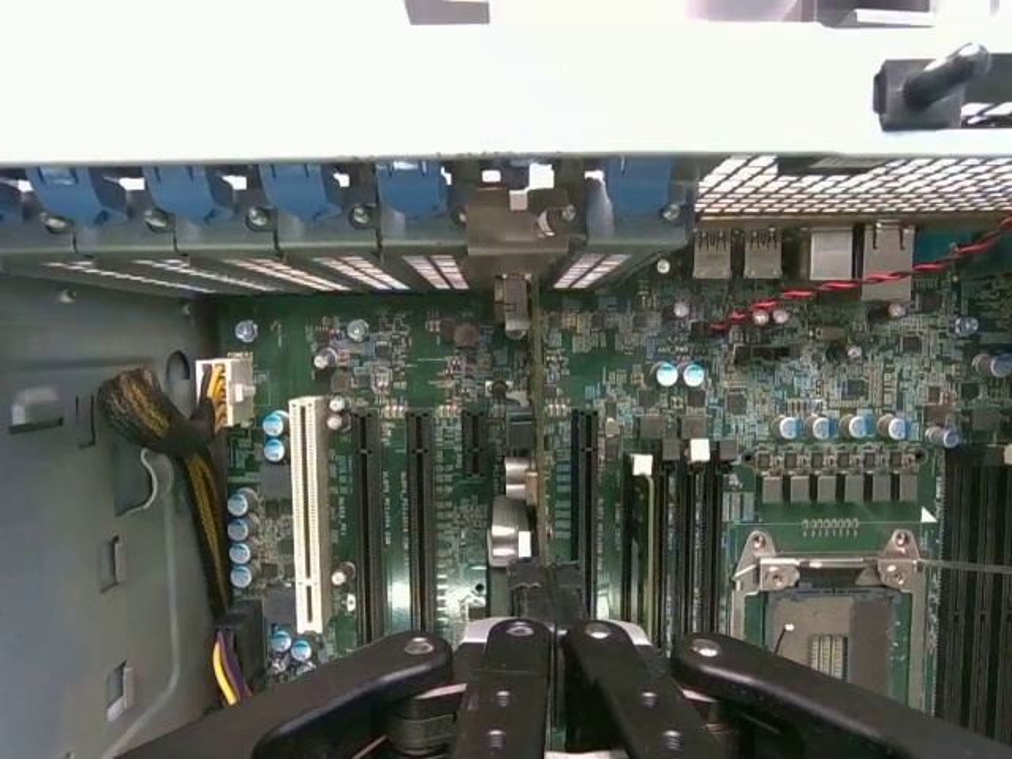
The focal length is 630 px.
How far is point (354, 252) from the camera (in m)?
0.132
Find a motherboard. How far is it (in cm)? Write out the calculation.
Pixel: (739, 481)
Edges: (229, 470), (945, 489)
Size in pixels = sqrt((945 - 229)^2 + (489 - 470)^2) = 716 px
Physical size: about 27.4 cm
Distance = focal length * physical size / size in pixels = 630 * 27.4 / 716 = 24.1 cm
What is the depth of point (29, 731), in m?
0.147
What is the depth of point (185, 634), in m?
0.217
